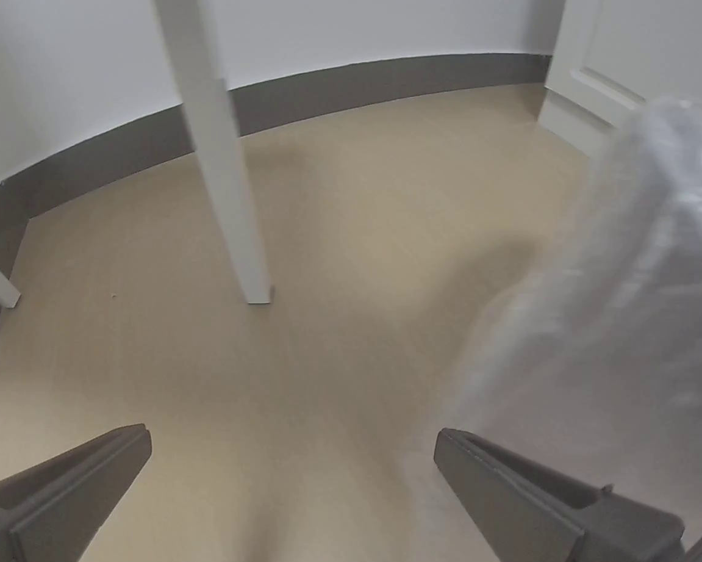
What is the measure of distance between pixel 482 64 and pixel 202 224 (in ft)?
2.56

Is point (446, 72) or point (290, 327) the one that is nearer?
point (290, 327)

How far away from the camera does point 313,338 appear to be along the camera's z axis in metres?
0.30

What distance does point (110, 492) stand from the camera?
58mm

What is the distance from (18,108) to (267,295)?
1.692 ft

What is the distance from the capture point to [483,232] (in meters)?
0.40

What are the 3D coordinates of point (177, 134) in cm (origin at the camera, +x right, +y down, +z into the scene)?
(-30.0, -26.6, 47.3)

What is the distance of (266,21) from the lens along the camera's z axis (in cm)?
41.7

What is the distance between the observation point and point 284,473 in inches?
8.67

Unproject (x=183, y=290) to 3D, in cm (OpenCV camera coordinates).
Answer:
(-18.9, 1.1, 32.3)

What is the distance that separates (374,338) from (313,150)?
1.174 ft

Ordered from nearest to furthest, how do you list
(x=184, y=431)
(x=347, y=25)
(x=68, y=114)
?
1. (x=184, y=431)
2. (x=68, y=114)
3. (x=347, y=25)

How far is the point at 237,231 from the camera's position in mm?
238

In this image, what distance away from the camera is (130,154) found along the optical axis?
0.45 metres

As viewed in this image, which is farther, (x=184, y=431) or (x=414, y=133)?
(x=414, y=133)

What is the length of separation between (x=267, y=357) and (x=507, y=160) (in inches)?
20.31

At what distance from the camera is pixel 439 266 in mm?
364

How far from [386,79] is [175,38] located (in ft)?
1.96

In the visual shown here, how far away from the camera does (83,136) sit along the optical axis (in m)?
0.38

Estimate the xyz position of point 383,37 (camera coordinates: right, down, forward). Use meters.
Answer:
(0.084, -0.482, 0.538)

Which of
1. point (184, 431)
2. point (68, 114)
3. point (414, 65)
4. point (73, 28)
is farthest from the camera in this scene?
point (414, 65)

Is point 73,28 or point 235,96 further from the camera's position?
point 235,96

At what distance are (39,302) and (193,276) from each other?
0.24 metres
